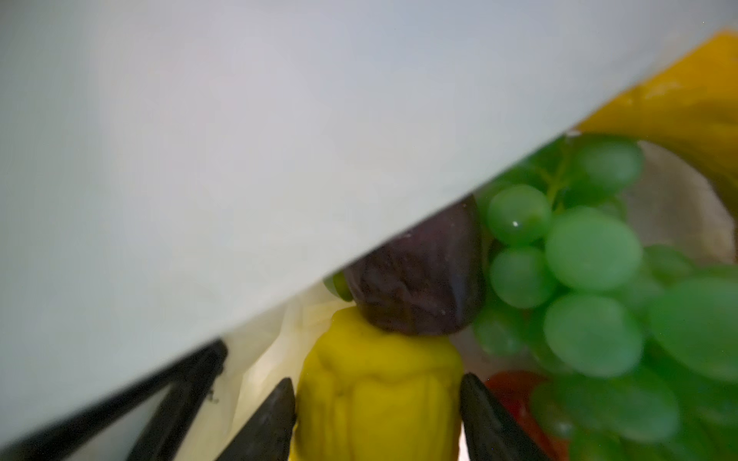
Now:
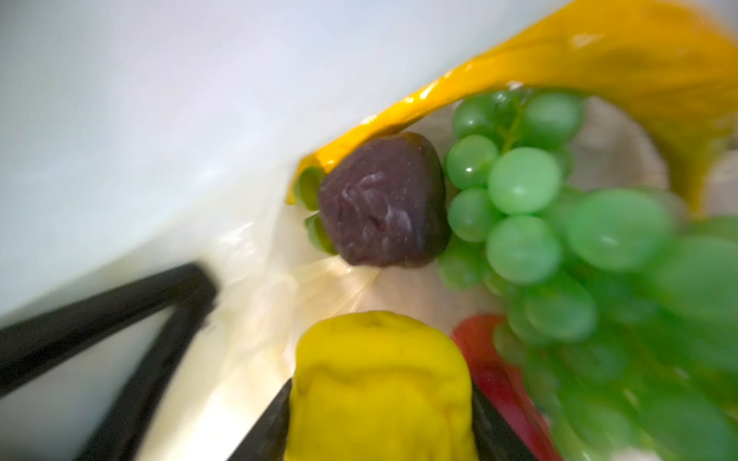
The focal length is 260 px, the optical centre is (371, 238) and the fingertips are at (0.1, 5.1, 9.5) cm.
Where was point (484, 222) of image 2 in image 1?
[536, 288]
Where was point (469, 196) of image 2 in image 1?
[517, 255]
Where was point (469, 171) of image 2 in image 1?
[516, 226]
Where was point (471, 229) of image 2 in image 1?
[519, 295]
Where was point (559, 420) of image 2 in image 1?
out of view
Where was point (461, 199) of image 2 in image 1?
[506, 257]
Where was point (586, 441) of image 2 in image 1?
out of view
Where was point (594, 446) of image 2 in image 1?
out of view
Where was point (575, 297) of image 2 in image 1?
[657, 394]
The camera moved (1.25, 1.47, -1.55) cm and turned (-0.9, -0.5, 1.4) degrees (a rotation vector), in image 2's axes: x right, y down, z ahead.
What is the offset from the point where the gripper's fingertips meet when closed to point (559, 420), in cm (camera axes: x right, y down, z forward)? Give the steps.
Match in image 1: out of view, so can't triangulate
Estimated depth ~ 9.3 cm
Right of the camera ~ 6.8 cm
Down from the camera ~ 6.1 cm
From the fingertips = (right, down, depth) - fingertips = (6.8, 6.1, 9.3) - (0.1, 5.1, 9.5) = (6.7, 1.0, -0.2) cm
Is that point where the fingertips would close? no
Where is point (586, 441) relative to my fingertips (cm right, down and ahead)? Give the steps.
Match in image 1: out of view, so can't triangulate
Estimated depth ~ 8.5 cm
Right of the camera ~ 7.1 cm
Down from the camera ~ 6.2 cm
From the fingertips = (right, down, depth) - fingertips = (7.1, 6.2, 8.5) - (0.1, 5.1, 9.5) = (7.0, 1.1, -1.0) cm
Is that point where the fingertips would close? no
